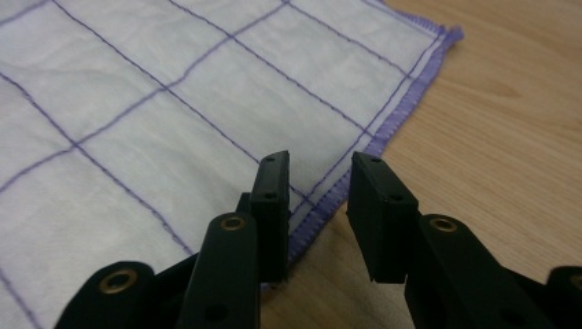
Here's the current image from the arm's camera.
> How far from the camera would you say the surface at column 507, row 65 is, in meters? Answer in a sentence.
The estimated depth of the surface at column 507, row 65 from the camera is 0.166 m.
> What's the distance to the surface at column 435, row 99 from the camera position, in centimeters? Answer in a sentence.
The estimated depth of the surface at column 435, row 99 from the camera is 15.0 cm.
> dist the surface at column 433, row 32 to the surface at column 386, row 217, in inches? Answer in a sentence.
From the surface at column 433, row 32 to the surface at column 386, row 217 it is 5.9 in.
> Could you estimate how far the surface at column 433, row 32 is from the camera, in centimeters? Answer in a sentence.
Seen from the camera, the surface at column 433, row 32 lies at a depth of 17.3 cm.
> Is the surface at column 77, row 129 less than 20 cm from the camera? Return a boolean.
True
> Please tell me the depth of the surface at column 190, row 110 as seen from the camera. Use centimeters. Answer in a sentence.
The estimated depth of the surface at column 190, row 110 from the camera is 13.6 cm.
